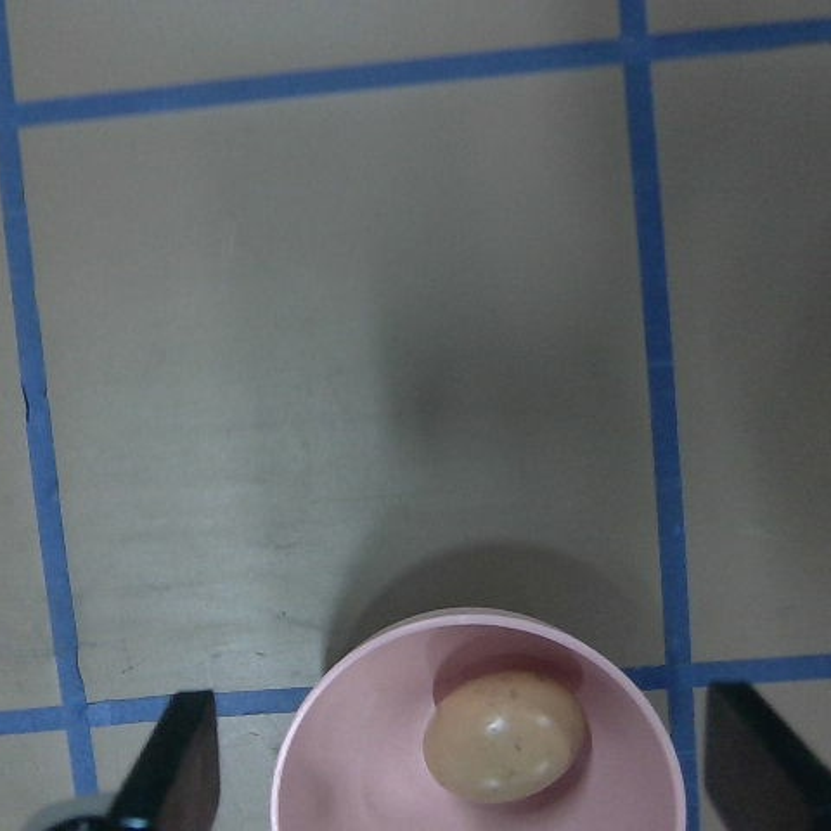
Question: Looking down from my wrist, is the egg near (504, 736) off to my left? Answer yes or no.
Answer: no

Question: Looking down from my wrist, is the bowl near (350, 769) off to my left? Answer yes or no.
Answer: yes

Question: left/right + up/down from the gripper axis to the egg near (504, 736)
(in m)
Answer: Right by 0.027 m / down by 0.068 m.

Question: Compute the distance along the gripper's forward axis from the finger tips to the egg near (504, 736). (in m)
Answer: Roughly 0.116 m.

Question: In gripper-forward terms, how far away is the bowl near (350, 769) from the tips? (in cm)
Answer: About 13.7 cm.

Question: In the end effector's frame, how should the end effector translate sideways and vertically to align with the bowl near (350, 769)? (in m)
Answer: Left by 0.029 m / down by 0.092 m.

